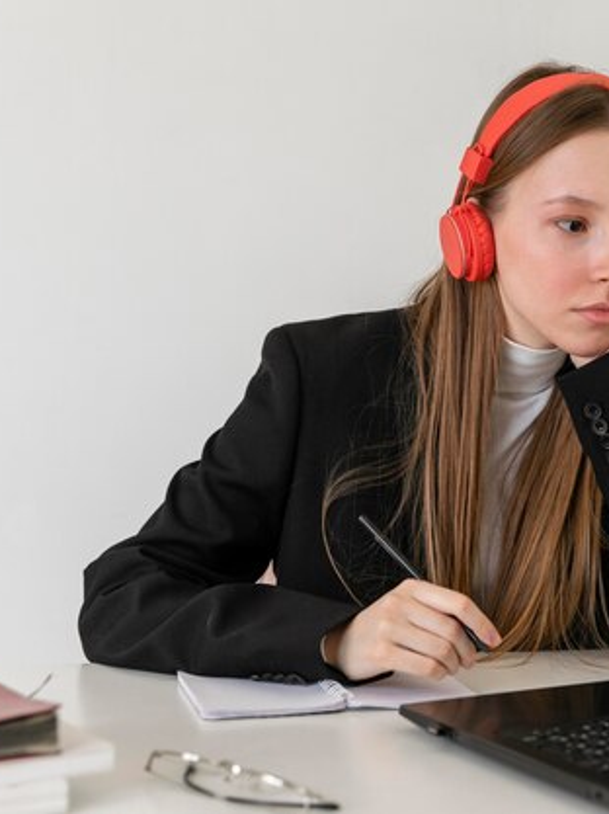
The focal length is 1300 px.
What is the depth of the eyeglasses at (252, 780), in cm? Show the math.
Edges: (147, 759), (337, 811)
Real size: about 13.3 cm
Size in the image = sqrt((337 - 147)^2 + (811 - 759)^2) = 197 px
Depth = focal length * real size / size in the image = 1300 * 13.3 / 197 = 87.8 cm
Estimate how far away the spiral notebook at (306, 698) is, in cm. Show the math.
Edges: (179, 688), (472, 694)
Real size: about 26.3 cm
Size in the image = sqrt((472 - 179)^2 + (694 - 688)^2) = 293 px
Depth = focal length * real size / size in the image = 1300 * 26.3 / 293 = 116.7 cm
